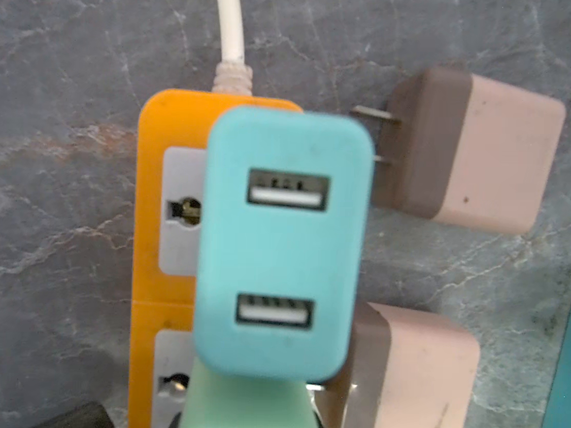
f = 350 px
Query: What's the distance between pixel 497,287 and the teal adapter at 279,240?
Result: 12.7 centimeters
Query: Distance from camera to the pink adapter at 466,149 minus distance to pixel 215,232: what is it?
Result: 5.8 centimeters
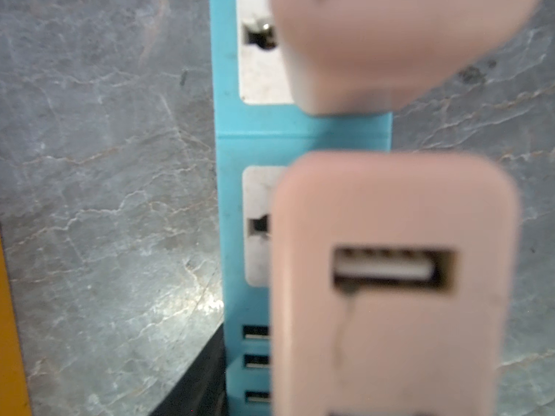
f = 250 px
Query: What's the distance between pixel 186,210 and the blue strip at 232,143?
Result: 5.4 centimeters
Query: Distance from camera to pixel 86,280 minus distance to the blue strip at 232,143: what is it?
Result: 5.9 centimeters
